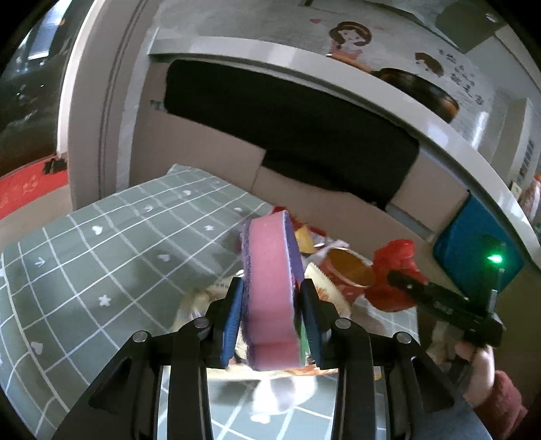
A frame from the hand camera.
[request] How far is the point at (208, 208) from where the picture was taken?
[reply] 14.1 in
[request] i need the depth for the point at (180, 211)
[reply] 12.5 in
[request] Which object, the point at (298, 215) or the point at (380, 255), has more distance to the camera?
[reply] the point at (298, 215)
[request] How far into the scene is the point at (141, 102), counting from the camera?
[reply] 19.4 in
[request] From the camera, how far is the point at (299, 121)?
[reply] 14.8 in
